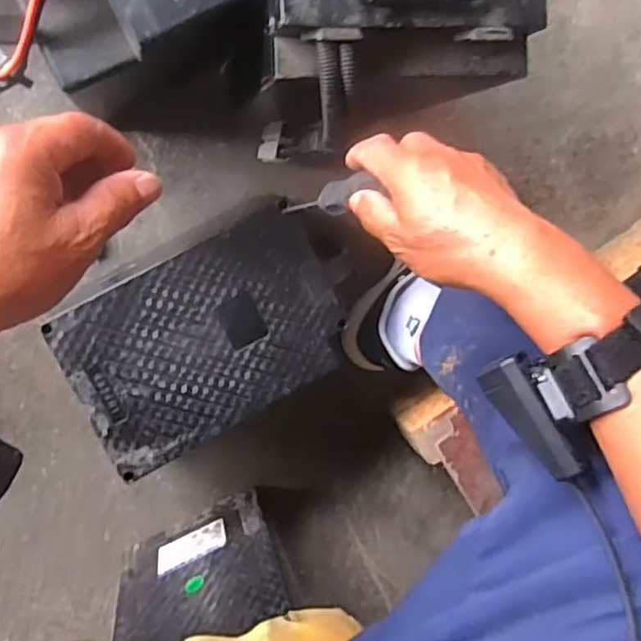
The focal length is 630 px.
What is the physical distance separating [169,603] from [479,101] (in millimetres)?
660

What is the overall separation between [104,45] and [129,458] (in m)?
0.38

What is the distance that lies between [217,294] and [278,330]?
0.07 m

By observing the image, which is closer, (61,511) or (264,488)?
(61,511)

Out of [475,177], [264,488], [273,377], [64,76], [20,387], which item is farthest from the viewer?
[264,488]

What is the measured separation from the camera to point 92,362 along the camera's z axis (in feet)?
1.92

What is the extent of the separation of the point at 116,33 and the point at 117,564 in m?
0.62

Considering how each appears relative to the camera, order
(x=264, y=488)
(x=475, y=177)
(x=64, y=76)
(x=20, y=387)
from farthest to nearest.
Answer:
(x=264, y=488) > (x=20, y=387) > (x=64, y=76) > (x=475, y=177)

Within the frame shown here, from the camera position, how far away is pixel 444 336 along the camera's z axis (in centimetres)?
62.8

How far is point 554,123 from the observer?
2.673 ft

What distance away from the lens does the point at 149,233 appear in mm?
721

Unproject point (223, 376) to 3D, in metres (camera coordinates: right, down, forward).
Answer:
(-0.097, 0.049, 0.620)

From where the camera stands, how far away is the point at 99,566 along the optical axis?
78.4 cm

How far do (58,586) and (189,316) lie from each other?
408 millimetres

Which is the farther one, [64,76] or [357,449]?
[357,449]

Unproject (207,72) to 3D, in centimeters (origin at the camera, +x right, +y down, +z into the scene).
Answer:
(-13.0, -28.1, 66.7)

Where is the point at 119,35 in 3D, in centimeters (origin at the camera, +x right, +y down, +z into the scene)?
(-15.1, -21.4, 42.9)

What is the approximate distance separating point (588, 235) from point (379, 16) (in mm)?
581

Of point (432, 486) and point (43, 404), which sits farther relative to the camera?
point (432, 486)

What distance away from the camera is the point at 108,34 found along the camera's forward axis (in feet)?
1.40

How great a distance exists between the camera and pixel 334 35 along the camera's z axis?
15.47 inches

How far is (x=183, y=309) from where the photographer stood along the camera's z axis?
0.60 m

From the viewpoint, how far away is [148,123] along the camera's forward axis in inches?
26.76
